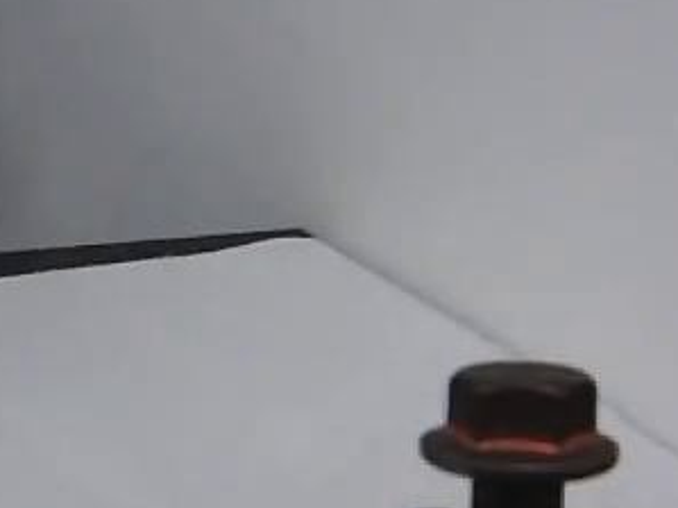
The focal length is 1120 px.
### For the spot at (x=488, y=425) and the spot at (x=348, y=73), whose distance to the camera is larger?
From the camera's viewpoint, the farther of the spot at (x=488, y=425) and the spot at (x=348, y=73) is the spot at (x=348, y=73).

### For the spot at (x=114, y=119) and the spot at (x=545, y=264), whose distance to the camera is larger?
From the camera's viewpoint, the farther of the spot at (x=114, y=119) and the spot at (x=545, y=264) is the spot at (x=114, y=119).

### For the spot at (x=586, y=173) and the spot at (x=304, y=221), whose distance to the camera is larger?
From the camera's viewpoint, the farther of the spot at (x=586, y=173) and the spot at (x=304, y=221) is the spot at (x=304, y=221).

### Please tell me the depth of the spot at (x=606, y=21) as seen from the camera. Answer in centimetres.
The range from the camera to the spot at (x=606, y=21) is 72.9 centimeters.

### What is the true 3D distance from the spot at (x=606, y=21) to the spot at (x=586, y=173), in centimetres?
Going straight from the spot at (x=606, y=21) to the spot at (x=586, y=173) covers 10.2 centimeters.

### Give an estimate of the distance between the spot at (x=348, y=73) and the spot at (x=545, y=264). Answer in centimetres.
Taking depth into account, the spot at (x=348, y=73) and the spot at (x=545, y=264) are 21.7 centimeters apart.

